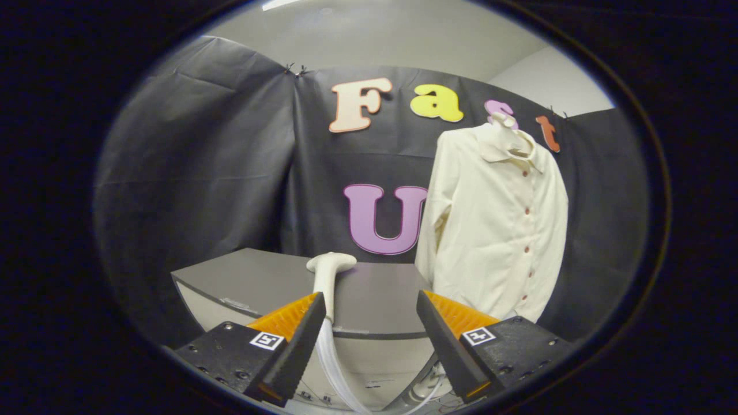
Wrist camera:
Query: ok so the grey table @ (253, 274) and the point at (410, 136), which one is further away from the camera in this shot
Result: The point at (410, 136) is deeper.
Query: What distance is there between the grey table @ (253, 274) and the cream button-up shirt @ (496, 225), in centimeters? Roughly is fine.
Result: About 53 centimeters apart.
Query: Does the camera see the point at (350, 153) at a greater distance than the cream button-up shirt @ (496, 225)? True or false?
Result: True.
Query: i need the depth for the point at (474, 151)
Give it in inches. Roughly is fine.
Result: 13 inches, roughly.
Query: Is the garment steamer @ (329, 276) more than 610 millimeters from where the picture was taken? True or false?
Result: False.
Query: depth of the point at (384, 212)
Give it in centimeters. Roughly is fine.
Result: Around 72 centimeters.
